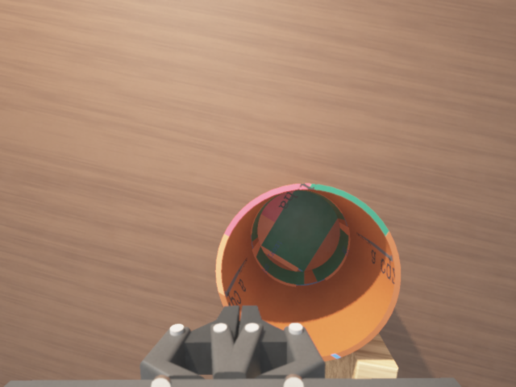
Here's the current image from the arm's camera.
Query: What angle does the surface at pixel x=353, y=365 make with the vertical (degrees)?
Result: 1 deg
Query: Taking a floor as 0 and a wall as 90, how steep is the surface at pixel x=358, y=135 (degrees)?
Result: 0 deg
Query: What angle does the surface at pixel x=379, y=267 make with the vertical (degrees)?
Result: 3 deg
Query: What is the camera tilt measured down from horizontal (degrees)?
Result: 83 deg
